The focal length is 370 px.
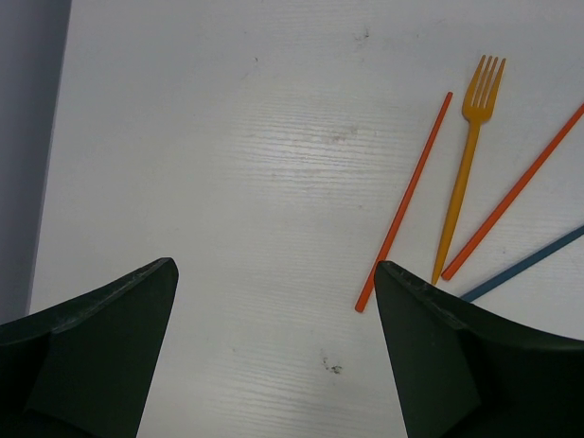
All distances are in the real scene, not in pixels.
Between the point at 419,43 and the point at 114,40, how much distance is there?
279 millimetres

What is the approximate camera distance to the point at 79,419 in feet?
0.269

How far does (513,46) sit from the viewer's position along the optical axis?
0.956 feet

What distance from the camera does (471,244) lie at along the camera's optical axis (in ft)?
0.920

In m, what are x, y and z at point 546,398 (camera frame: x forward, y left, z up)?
(0.054, -0.038, -0.027)

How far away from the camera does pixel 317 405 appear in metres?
0.288

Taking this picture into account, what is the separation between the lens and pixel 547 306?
26.9 centimetres

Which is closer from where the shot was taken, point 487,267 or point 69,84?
point 487,267

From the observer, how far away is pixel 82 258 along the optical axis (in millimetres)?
333

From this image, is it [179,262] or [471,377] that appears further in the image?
[179,262]

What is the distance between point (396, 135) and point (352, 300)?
136mm

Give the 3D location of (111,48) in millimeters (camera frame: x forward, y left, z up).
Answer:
(349, 172, 162)

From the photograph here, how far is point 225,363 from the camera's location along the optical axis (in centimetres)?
30.3

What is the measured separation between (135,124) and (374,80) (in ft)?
0.704

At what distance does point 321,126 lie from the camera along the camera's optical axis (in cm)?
30.9

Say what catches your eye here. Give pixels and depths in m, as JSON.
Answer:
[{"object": "table", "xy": [227, 134], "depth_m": 0.322}, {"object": "orange fork", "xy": [468, 153], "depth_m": 0.285}]

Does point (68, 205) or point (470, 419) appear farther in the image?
point (68, 205)

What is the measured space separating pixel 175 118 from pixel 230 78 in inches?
2.40
